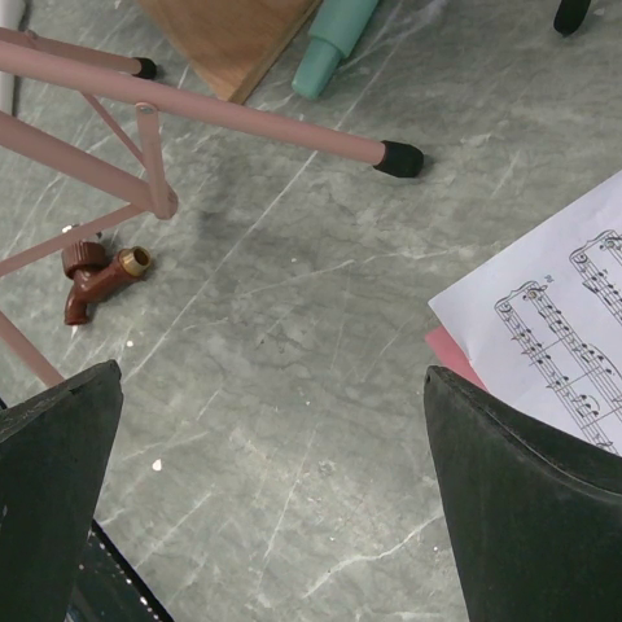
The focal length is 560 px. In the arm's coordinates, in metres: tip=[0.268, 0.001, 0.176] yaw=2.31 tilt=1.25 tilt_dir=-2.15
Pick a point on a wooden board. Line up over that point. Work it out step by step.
Wooden board: pixel (232, 35)
Where the gripper would land: (484, 426)
Offset right in the picture ≈ -0.168 m
Offset up in the picture ≈ 0.319 m
Picture right, in the arm's axes = (cos(yaw), sin(yaw)) = (cos(2.31), sin(2.31)) = (-0.674, 0.739)
Picture up, in the arm's axes = (-sin(yaw), cos(yaw)) = (-0.739, -0.674)
Move = offset right * picture right + offset up * picture up = -0.168 * (-0.674, 0.739) + 0.319 * (-0.739, -0.674) = (-0.123, -0.339) m
Target = tip + move = (0.268, 0.001) + (-0.123, -0.339) = (0.145, -0.338) m
Distance to move = sqrt((-0.123)^2 + (-0.339)^2) = 0.361 m
Already lined up (within 0.02 m)? 0.361 >= 0.02, so no
